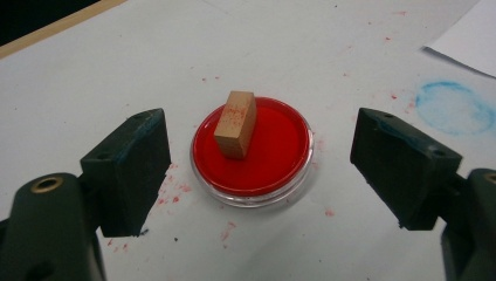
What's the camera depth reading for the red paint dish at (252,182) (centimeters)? About 14.9 cm
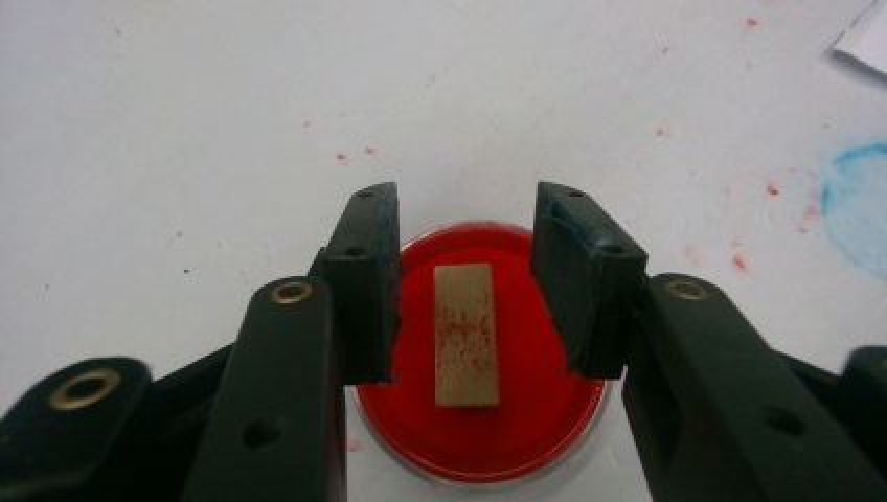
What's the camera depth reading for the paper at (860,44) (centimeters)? About 16.3 cm
